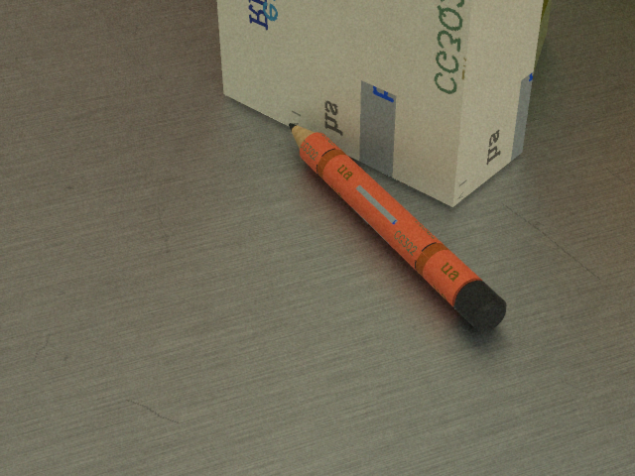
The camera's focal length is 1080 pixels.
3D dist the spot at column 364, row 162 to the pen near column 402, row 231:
46 millimetres.
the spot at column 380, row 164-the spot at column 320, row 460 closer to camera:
The spot at column 320, row 460.
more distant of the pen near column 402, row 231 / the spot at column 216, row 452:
The pen near column 402, row 231.
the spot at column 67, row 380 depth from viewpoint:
270 millimetres.
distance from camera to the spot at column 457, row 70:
294 millimetres.
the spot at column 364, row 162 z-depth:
339 millimetres.
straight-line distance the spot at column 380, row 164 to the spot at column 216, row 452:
118 millimetres.
